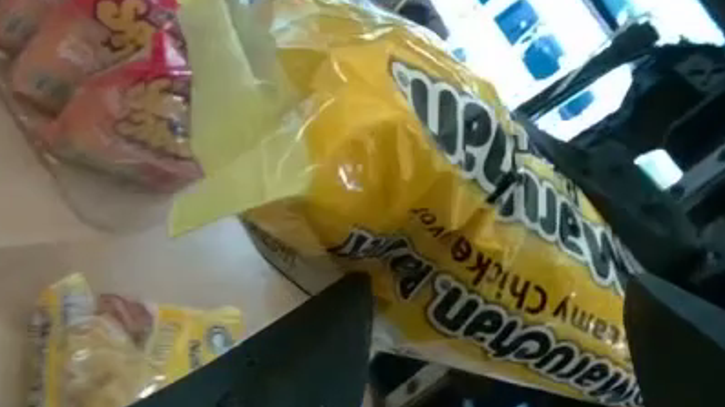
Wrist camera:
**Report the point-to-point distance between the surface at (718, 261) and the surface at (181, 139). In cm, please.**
35.1

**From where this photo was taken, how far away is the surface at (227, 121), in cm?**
9.7

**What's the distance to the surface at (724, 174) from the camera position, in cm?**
18.6

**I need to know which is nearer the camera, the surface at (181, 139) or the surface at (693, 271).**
surface at (693, 271)

